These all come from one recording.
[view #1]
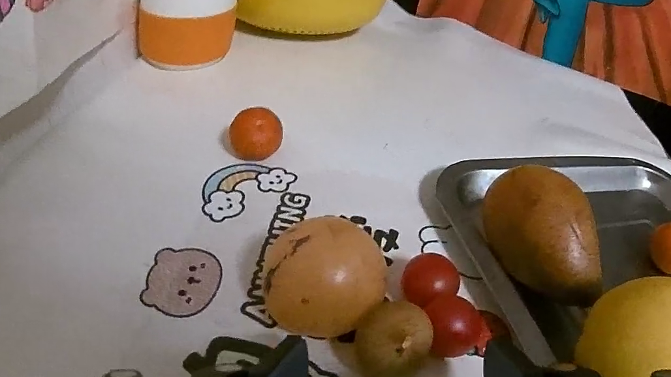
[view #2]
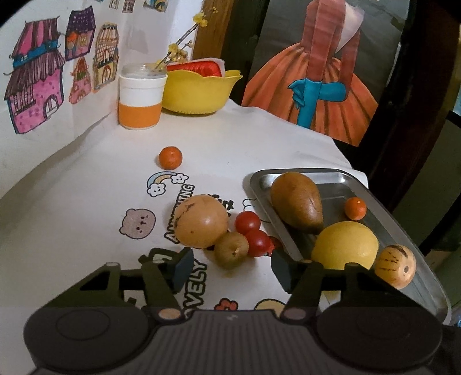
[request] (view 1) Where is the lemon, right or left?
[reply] Right
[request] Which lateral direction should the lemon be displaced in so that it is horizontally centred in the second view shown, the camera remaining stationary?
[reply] Left
